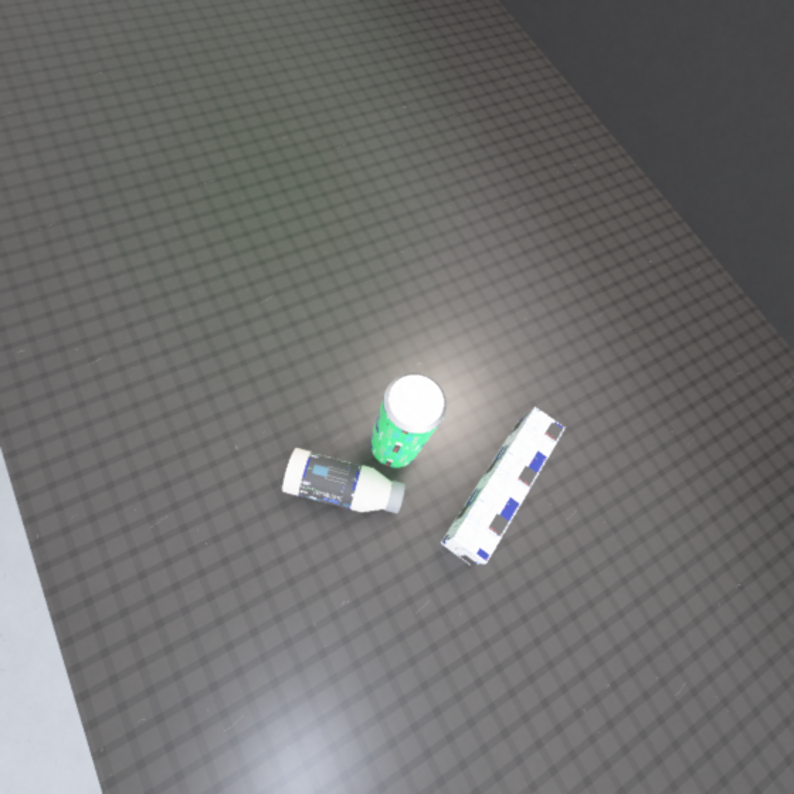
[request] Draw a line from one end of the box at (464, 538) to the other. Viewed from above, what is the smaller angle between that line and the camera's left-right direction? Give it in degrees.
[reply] 55
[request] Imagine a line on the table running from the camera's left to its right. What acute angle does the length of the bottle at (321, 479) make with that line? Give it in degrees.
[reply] 13
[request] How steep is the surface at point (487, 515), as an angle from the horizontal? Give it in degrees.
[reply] 0
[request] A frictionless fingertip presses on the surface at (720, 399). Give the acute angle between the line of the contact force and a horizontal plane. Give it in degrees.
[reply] 90
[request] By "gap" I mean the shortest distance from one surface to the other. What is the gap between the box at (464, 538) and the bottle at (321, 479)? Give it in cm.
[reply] 5.4
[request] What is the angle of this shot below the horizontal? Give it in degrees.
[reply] 67
